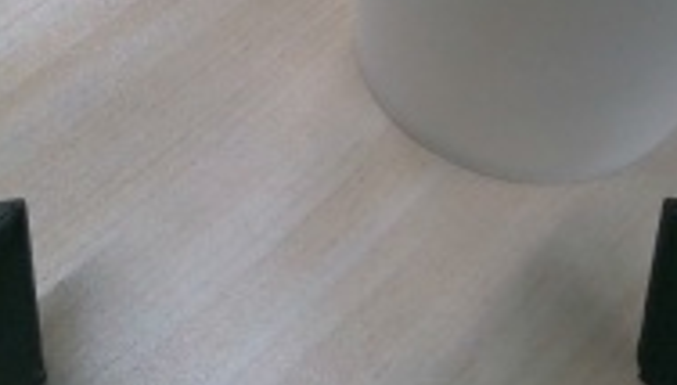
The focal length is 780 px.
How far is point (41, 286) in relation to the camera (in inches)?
4.27

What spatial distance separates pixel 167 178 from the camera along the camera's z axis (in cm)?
11.8

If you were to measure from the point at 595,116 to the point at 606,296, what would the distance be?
27 mm

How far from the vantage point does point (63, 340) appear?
10.5cm

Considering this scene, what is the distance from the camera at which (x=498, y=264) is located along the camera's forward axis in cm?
11.7

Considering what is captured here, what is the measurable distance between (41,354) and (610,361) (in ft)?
0.253

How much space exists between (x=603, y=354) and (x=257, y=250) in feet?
0.165

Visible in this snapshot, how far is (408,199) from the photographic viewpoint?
0.120m

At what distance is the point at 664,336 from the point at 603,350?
20 millimetres

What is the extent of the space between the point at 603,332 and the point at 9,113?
0.313 feet

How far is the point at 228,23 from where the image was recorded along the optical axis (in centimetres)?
13.3

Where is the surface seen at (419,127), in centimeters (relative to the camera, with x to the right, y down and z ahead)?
(1.2, -1.0, 12.1)

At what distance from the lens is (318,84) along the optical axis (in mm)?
129

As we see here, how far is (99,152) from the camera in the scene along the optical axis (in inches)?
4.67

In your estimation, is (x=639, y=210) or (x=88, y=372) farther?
(x=639, y=210)

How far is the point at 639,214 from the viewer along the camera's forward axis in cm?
12.3

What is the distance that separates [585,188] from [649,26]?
0.040 meters

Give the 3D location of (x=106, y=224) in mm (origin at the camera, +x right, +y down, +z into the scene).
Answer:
(-35, 5, 113)

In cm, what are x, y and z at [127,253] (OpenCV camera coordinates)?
(-3.1, 0.9, 11.1)
